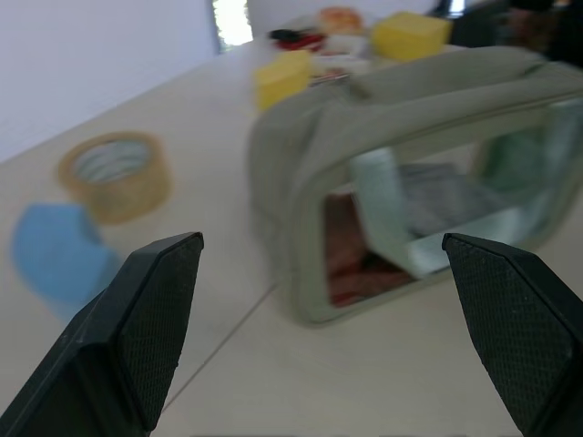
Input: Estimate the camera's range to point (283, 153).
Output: Around 22.5 centimeters.
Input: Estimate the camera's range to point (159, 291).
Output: Around 7.3 centimeters.
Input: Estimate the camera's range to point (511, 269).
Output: Around 7.3 centimeters.
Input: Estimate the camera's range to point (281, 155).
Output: Around 22.7 centimeters.
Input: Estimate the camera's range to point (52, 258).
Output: Around 28.9 centimeters.
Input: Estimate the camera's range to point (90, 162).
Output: Around 38.1 centimeters.
